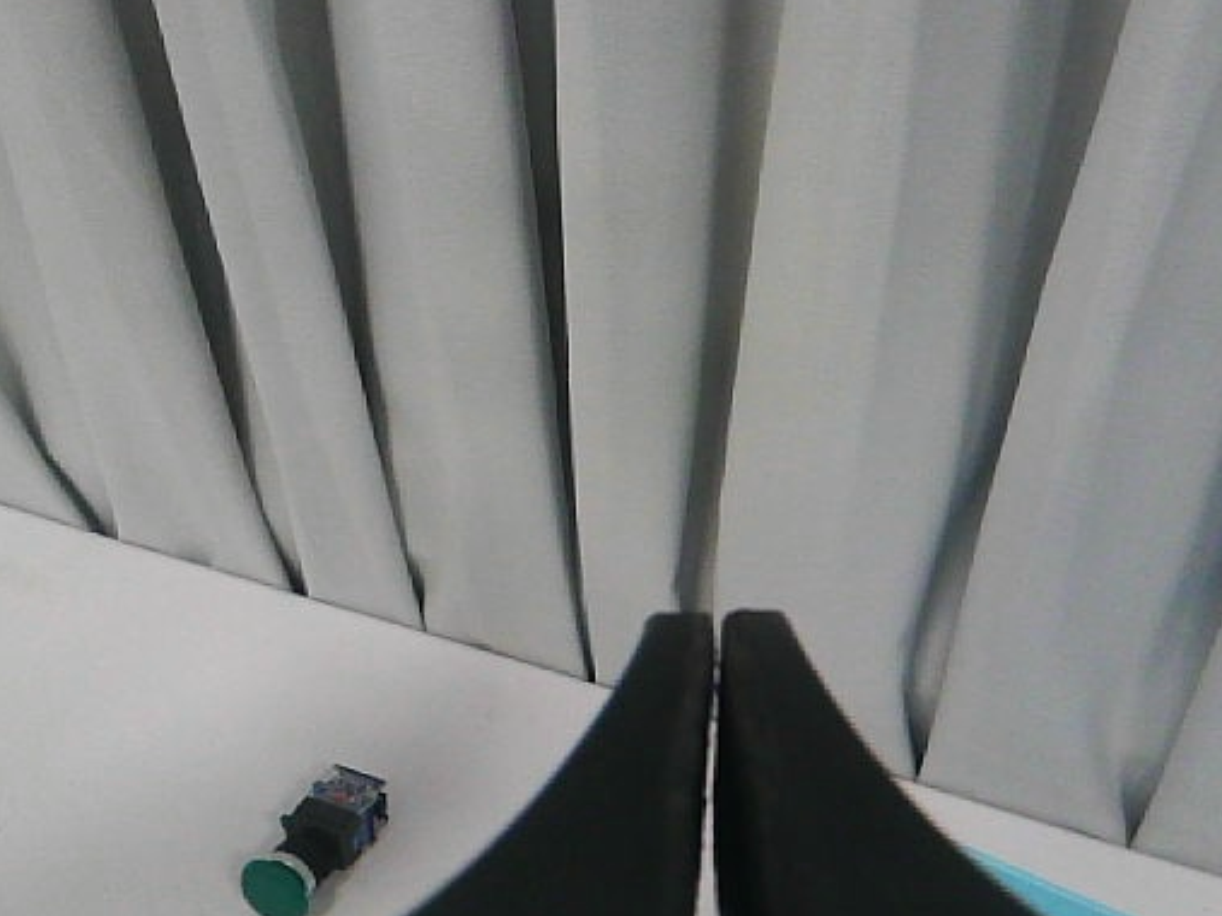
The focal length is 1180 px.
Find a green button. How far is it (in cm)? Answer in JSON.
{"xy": [278, 890], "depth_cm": 59.0}
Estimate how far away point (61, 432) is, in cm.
80.8
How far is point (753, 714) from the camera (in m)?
0.091
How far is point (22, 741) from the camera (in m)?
0.690
